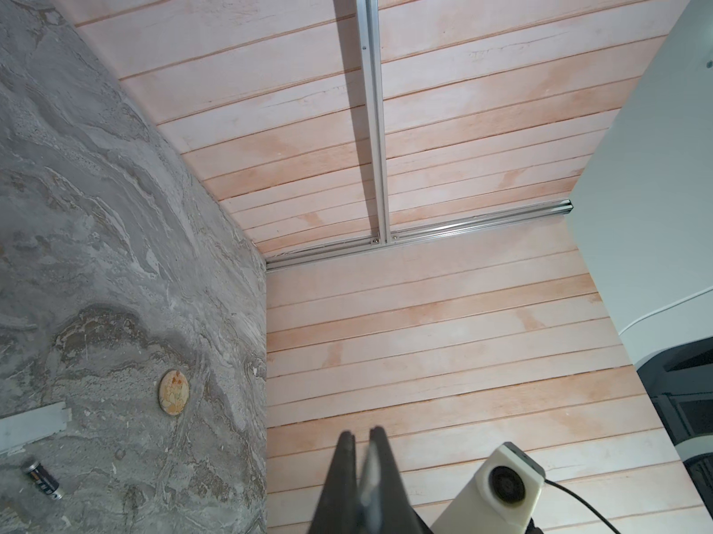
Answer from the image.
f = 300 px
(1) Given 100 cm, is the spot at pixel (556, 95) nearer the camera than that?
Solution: yep
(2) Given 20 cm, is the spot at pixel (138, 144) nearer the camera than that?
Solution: nope
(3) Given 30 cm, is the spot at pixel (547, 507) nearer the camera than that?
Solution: nope
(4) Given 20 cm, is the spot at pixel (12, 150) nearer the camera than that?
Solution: nope
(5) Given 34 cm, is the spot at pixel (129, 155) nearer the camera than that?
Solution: nope
